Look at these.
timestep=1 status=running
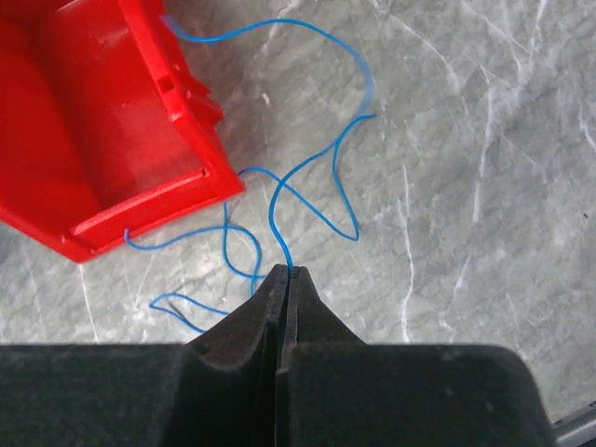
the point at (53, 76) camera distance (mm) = 280
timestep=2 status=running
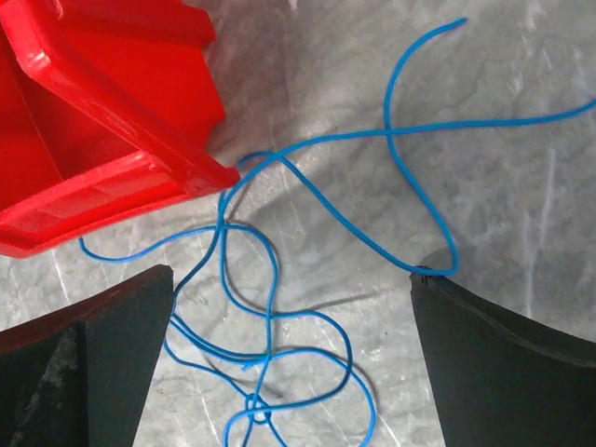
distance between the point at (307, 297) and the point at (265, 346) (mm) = 36
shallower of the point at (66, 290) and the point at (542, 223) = point at (542, 223)
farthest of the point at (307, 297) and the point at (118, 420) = point at (307, 297)
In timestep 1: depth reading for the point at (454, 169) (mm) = 254
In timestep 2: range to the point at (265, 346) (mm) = 189
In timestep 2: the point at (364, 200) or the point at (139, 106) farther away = point at (364, 200)
